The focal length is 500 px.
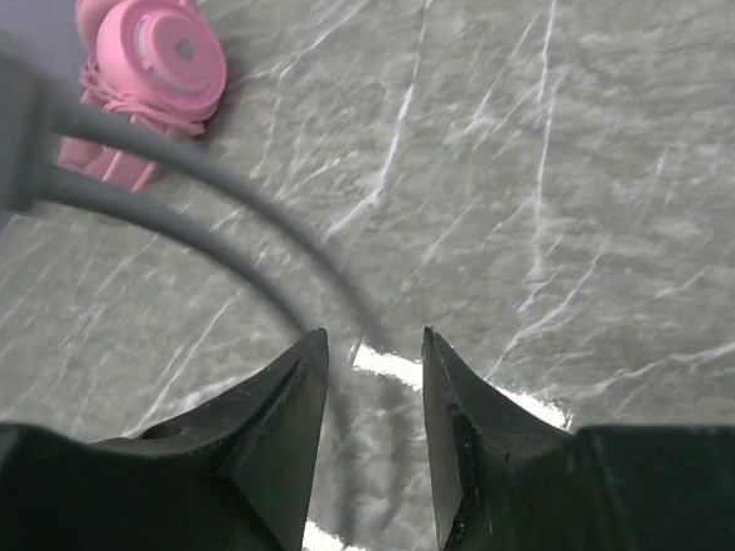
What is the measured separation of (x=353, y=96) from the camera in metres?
0.399

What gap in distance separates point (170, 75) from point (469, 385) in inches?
16.14

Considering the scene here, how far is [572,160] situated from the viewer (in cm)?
29.0

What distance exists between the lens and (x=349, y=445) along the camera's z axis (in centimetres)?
28.6

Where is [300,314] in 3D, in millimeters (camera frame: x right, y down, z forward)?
(-45, 27, 339)

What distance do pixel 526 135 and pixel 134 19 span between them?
0.326 metres

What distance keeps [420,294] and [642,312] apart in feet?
0.401

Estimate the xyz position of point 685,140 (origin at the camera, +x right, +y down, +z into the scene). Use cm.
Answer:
(17.5, -7.4, 26.4)

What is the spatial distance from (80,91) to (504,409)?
2.343 ft

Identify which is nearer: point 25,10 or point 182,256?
point 182,256

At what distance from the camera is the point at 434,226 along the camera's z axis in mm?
317

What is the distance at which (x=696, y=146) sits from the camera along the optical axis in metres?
0.259

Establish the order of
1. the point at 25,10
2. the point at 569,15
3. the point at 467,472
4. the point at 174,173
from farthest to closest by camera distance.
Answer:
1. the point at 25,10
2. the point at 174,173
3. the point at 569,15
4. the point at 467,472

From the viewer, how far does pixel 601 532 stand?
0.100 ft

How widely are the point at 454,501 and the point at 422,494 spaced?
20.0 centimetres

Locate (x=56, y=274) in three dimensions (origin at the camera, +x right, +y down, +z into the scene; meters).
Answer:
(-0.306, -0.001, 0.498)

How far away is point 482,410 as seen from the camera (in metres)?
0.087

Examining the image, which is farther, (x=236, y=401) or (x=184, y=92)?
(x=184, y=92)

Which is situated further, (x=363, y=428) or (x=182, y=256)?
(x=182, y=256)

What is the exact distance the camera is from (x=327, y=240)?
0.355 metres

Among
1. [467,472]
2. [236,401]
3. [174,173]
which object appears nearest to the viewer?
[467,472]

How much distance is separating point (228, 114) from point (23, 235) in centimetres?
28.6

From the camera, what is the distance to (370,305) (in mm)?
317
